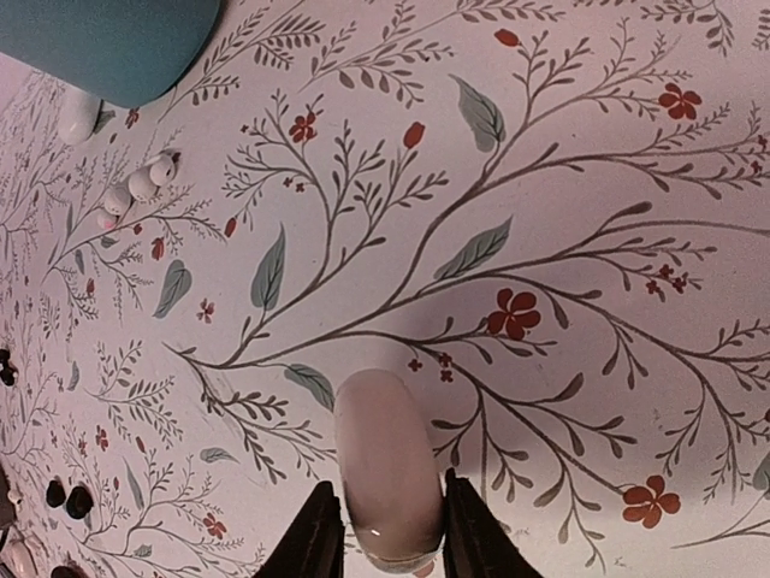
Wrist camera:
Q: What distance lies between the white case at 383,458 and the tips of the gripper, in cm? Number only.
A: 1.2
